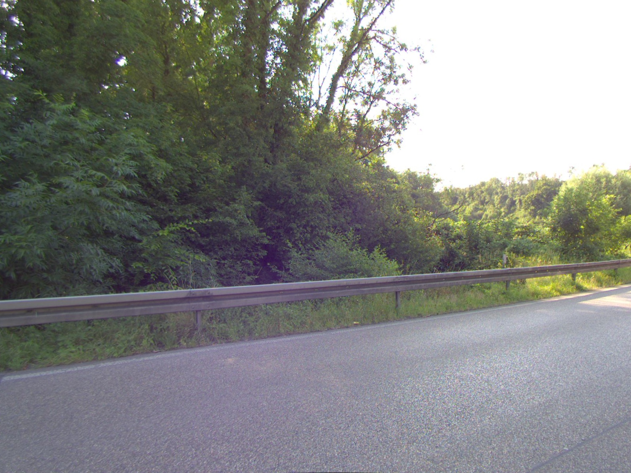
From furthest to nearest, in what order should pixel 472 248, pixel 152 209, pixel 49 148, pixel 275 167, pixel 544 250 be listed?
1. pixel 472 248
2. pixel 544 250
3. pixel 275 167
4. pixel 152 209
5. pixel 49 148

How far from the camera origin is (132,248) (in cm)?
889

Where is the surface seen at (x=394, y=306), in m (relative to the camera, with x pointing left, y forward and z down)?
(-1.61, 7.81, 1.36)

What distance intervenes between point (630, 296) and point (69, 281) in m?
12.7

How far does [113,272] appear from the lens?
27.6ft

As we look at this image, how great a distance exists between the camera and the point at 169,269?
8.61m

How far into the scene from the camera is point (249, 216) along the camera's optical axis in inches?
518

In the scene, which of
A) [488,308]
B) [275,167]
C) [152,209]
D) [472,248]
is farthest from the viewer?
[472,248]

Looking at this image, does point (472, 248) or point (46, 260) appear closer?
point (46, 260)

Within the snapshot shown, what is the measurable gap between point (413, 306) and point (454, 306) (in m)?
1.07

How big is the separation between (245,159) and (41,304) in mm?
9535

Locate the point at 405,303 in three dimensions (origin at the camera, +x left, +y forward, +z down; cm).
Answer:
(-192, 817, 138)

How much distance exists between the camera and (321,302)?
7.49 metres

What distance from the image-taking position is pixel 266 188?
15452 mm

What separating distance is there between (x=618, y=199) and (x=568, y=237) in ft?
104

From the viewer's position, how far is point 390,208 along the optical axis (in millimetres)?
21479

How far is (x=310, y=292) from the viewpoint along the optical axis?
22.2ft

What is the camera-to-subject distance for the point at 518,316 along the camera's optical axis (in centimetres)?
728

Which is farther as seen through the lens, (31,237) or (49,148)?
(49,148)

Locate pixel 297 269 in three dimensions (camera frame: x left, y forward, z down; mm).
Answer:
(511, 11765, 942)

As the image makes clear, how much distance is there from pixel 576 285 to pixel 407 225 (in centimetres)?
880

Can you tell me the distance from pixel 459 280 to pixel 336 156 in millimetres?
10126

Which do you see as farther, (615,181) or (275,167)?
(615,181)
